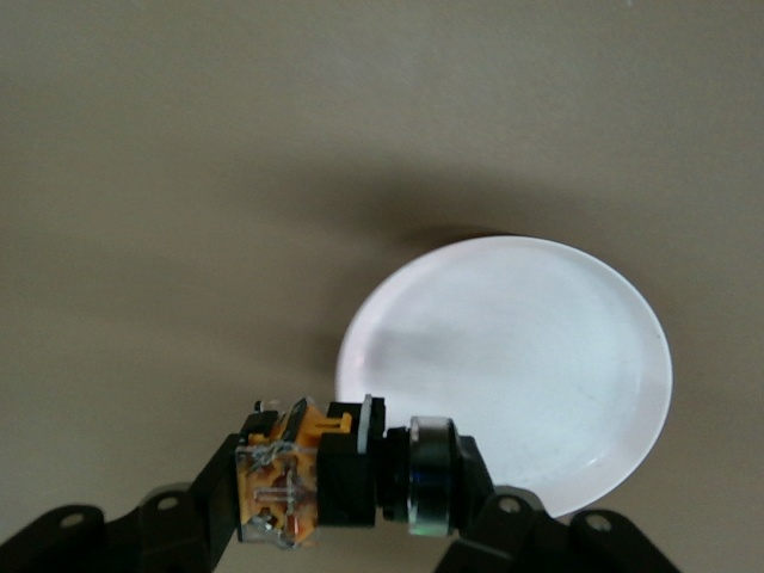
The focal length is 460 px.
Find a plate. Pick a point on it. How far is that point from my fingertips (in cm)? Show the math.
Where the fingertips would meet: at (354, 456), depth ≈ 16.4 cm
Plate: at (516, 337), depth ≈ 27.1 cm
Forward = object depth - fingertip depth = 27.1 - 16.4 = 10.7 cm
Right of the fingertips ≈ 8.8 cm
Down from the fingertips ≈ -3.1 cm
Straight-line distance = √(forward² + right² + down²) = √(10.7² + 8.8² + (-3.1)²) = 14.2 cm
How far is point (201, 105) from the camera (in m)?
0.25
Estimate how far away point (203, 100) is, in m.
0.25
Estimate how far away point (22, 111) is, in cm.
26.5
